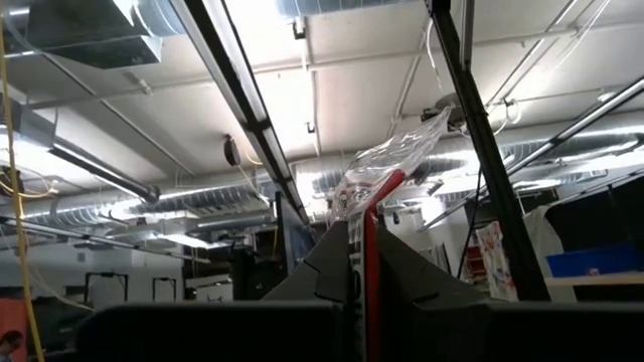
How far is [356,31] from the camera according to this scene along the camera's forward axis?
260.8cm

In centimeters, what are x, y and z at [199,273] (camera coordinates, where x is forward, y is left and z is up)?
(528.7, 203.4, -144.6)

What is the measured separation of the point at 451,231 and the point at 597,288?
2599mm

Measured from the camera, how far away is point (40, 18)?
1.579 metres

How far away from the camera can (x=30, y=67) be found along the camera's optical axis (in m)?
2.457

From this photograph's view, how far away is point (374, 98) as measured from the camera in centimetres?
344.4

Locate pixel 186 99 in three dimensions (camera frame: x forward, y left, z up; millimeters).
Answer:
(3053, 1298, 804)

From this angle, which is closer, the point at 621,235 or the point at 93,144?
the point at 621,235

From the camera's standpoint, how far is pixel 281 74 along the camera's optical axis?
2899 millimetres

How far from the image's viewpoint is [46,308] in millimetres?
4028

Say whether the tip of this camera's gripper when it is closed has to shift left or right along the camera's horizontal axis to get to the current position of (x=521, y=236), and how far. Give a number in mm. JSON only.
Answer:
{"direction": "right", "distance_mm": 365}

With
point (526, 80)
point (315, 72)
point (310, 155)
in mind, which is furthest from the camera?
point (310, 155)

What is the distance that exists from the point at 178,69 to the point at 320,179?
6.908 ft

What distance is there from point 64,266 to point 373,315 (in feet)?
20.421

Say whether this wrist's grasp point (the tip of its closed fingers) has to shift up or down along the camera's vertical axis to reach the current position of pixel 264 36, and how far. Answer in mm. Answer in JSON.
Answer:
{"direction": "up", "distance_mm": 1159}

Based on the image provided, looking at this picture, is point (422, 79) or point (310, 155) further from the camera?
point (310, 155)

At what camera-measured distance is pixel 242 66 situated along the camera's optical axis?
160.5 cm

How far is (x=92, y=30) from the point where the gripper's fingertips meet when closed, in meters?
2.060

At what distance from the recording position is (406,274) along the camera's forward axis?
0.069 m

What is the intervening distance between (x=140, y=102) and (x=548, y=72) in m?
4.062

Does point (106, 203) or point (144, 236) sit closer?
point (106, 203)

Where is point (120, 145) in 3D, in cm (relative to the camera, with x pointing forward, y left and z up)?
(357.3, 226.0, 43.2)

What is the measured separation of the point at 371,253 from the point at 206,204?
16.835 ft

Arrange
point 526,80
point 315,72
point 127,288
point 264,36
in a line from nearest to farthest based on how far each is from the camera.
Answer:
1. point 264,36
2. point 315,72
3. point 526,80
4. point 127,288

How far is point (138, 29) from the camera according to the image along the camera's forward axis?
64.16 inches

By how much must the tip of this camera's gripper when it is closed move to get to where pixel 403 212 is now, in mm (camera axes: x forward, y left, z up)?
(5358, -1305, -457)

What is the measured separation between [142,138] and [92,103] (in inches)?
26.50
